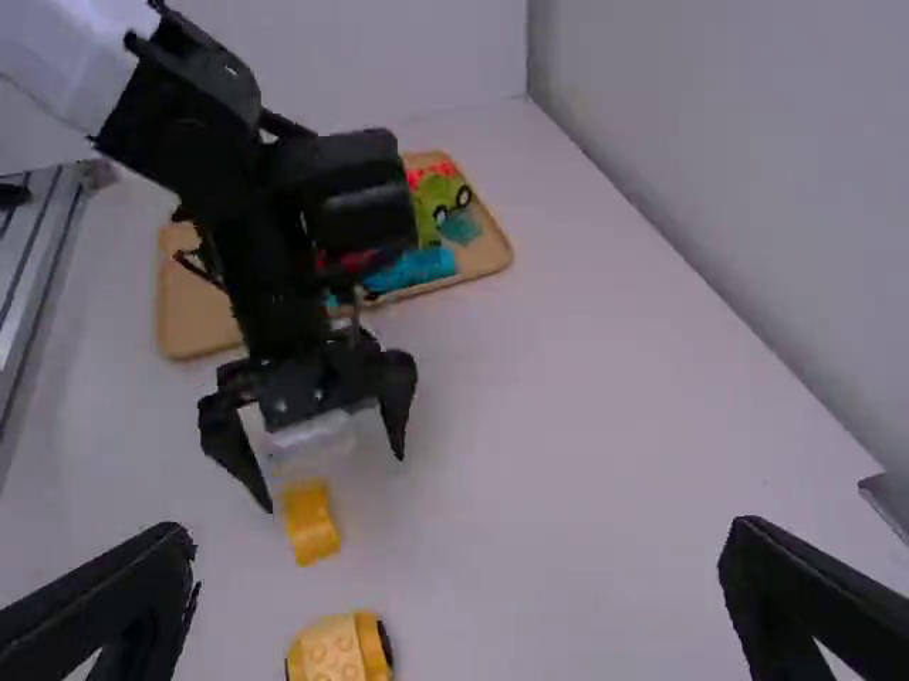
Tell me how far the end effector's fingertips are from the paler yellow block @ x=345, y=646.
A) 454 millimeters B) 275 millimeters C) 748 millimeters
Answer:
B
